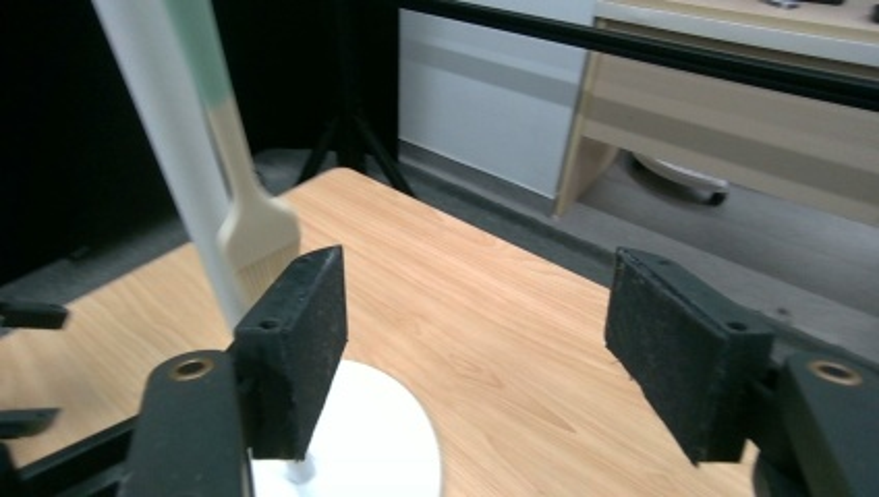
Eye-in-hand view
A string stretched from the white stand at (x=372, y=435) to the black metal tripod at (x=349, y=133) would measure 135.8 cm.
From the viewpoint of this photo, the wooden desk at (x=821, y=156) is 108.9 cm away.
